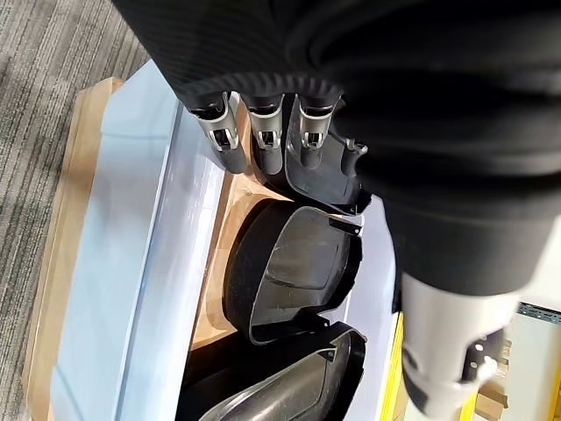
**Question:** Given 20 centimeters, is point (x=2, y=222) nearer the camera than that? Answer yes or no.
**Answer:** No.

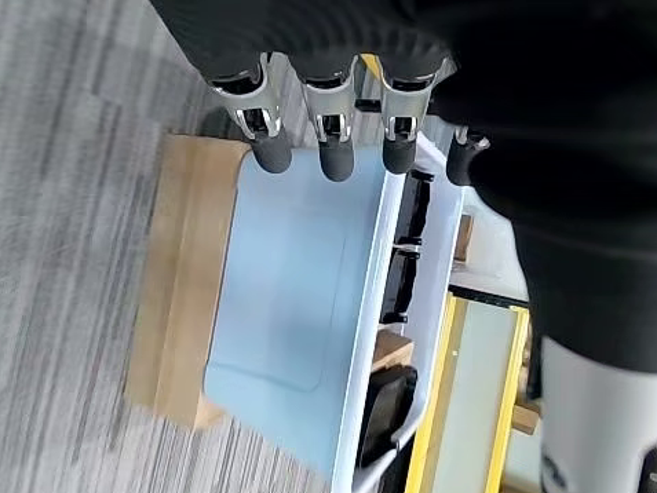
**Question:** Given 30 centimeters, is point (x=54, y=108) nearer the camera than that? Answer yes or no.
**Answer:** No.

